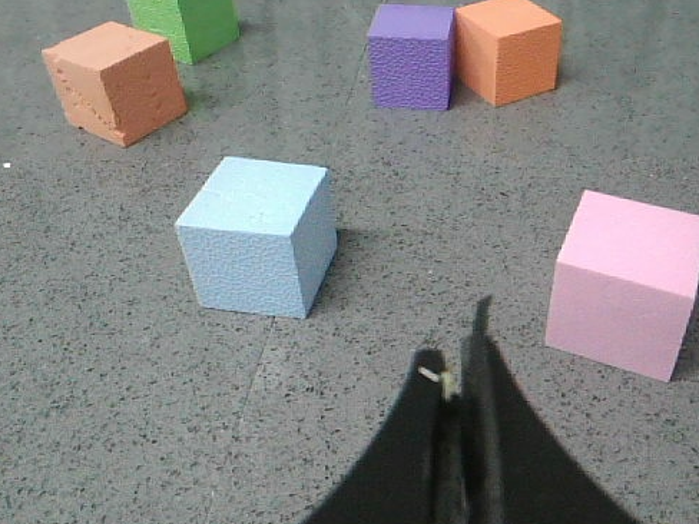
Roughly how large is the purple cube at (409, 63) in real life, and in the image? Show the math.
True size ≈ 7.7 cm
Endpoints: (407, 106), (412, 6)
Size in the image = √((412 − 407)² + (106 − 6)²) = 100 px
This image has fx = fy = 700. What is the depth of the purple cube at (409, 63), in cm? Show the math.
Distance from the camera = focal length × true size / size in the image = 700 × 7.7 / 100 = 53.9 cm
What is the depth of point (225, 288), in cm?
37.1
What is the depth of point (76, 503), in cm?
29.7
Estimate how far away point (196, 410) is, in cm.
33.3
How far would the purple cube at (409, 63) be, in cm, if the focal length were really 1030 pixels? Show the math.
Distance from the camera = focal length × true size / size in the image = 1030 × 7.7 / 100 = 79.3 cm
